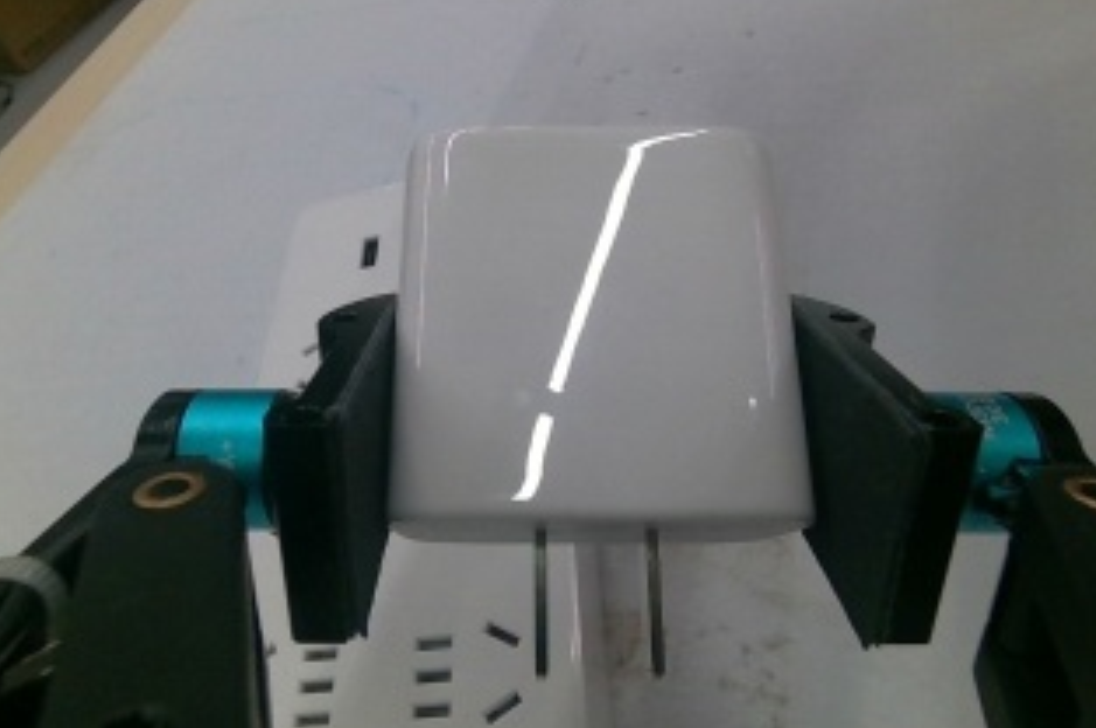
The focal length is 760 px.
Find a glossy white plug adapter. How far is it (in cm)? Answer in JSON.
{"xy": [597, 400], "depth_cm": 7.8}
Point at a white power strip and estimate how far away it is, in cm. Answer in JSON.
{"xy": [428, 694], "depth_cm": 14.9}
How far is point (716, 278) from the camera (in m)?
0.082
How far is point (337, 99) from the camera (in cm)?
34.6
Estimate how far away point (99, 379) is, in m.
0.273
